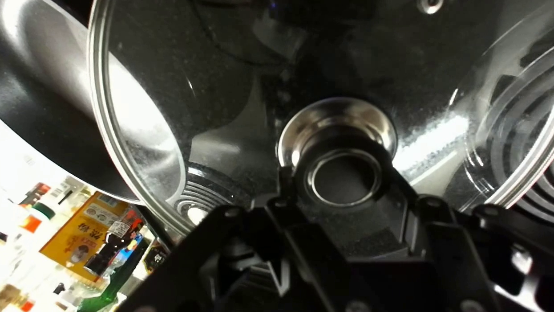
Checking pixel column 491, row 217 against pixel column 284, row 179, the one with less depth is pixel column 491, row 217.
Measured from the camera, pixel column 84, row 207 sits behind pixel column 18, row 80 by 30 cm.
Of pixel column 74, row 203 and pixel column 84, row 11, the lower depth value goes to pixel column 84, row 11.
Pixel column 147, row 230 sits 66 cm from the camera.
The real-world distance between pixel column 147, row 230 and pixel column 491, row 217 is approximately 66 cm.
